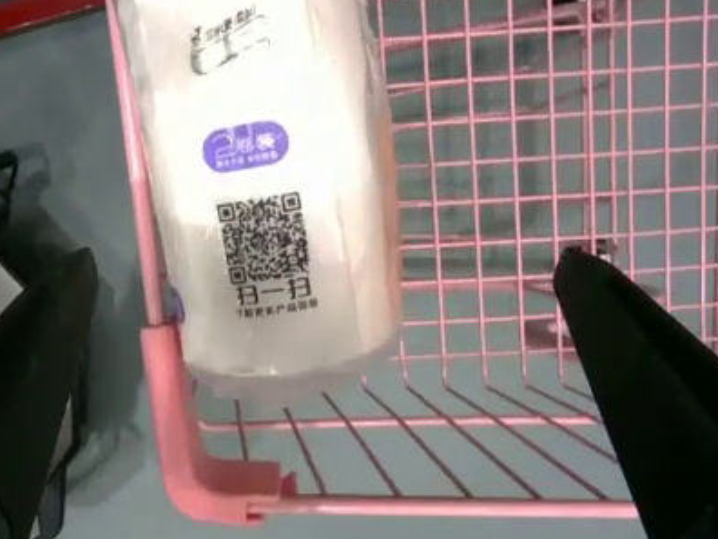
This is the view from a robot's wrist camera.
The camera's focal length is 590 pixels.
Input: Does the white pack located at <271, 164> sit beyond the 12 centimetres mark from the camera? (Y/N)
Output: Y
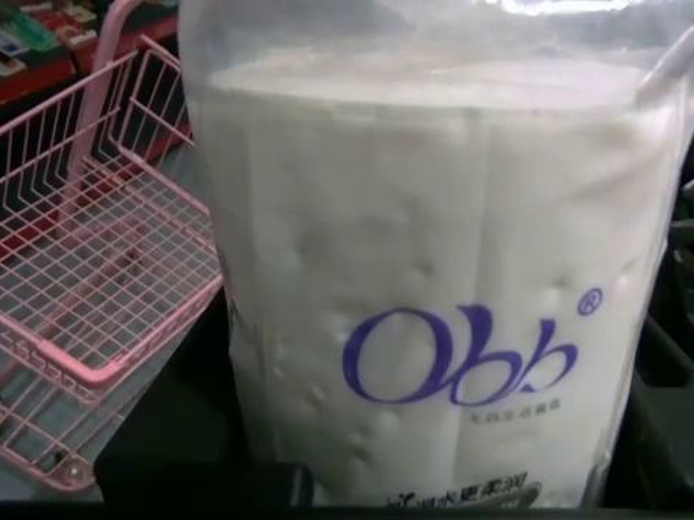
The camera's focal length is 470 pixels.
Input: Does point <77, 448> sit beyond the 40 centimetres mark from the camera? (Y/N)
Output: Y
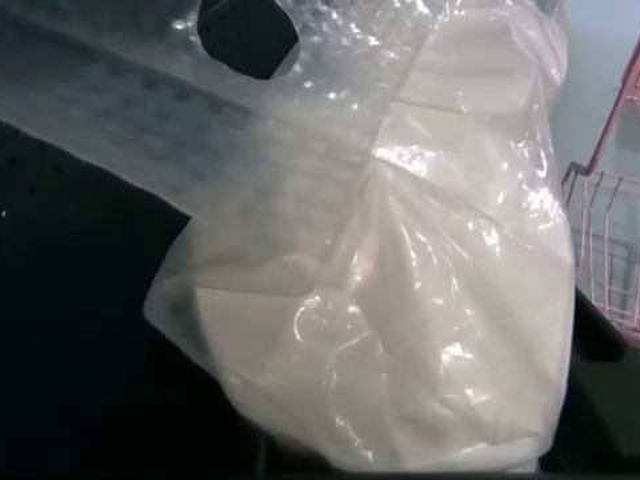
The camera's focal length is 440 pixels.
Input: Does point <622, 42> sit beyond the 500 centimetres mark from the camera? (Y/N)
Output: N
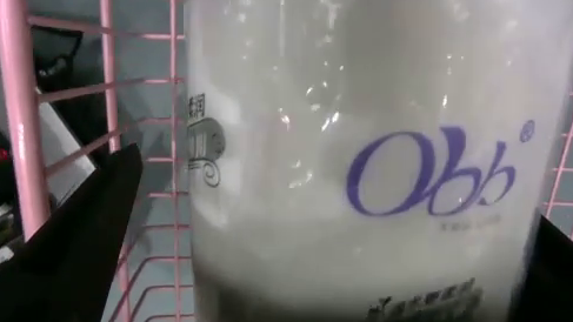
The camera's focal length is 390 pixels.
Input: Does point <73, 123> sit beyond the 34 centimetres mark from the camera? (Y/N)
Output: Y
